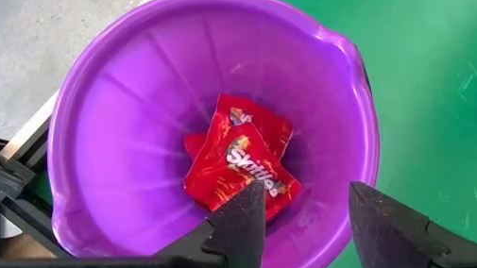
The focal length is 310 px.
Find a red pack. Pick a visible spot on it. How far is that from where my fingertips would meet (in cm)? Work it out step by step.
Where the fingertips would meet: at (308, 194), depth ≈ 11.0 cm
Red pack: at (234, 160), depth ≈ 22.8 cm
Ahead = object depth − fingertip depth = 22.8 − 11.0 = 11.8 cm
Right of the fingertips ≈ -4.4 cm
Down from the fingertips ≈ -0.4 cm
Total distance = √(ahead² + right² + down²) = √(11.8² + (-4.4)² + (-0.4)²) = 12.6 cm
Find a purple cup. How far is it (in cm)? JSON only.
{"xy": [213, 41], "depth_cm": 19.7}
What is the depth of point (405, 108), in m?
0.31
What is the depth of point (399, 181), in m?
0.30
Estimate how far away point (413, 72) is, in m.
0.32
